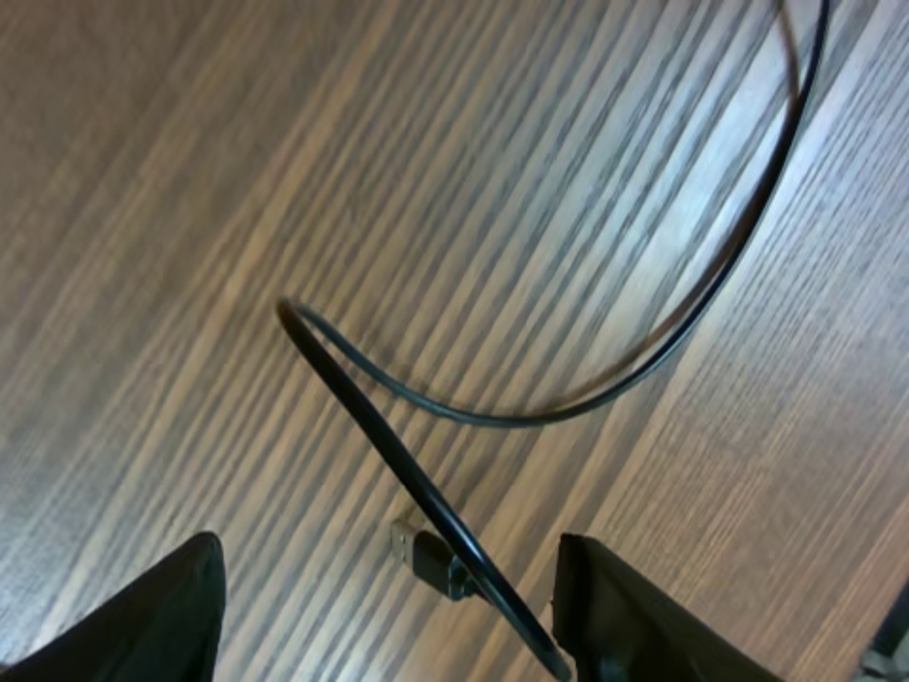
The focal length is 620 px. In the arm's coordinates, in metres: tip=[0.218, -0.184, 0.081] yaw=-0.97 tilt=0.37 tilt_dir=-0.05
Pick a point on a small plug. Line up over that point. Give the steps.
Small plug: at (425, 552)
Spot straight below the gripper: (329, 414)
Offset right in the image ≈ 0.028 m
Offset up in the image ≈ -0.039 m
Image right, in the arm's axes = (cos(yaw), sin(yaw)) = (cos(-0.97), sin(-0.97)) = (0.565, -0.825)
Image up, in the arm's axes = (-sin(yaw), cos(yaw)) = (0.825, 0.565)
Move = offset right × image right + offset up × image up = 0.028 × (0.565, -0.825) + (-0.039) × (0.825, 0.565) = (-0.016, -0.045) m
New position = tip + move = (0.218, -0.184) + (-0.016, -0.045) = (0.202, -0.229) m
Distance to move = √((-0.016)² + (-0.045)²) = 0.048 m
Lined up before moving (within 0.02 m)? 0.048 ≥ 0.02, so no
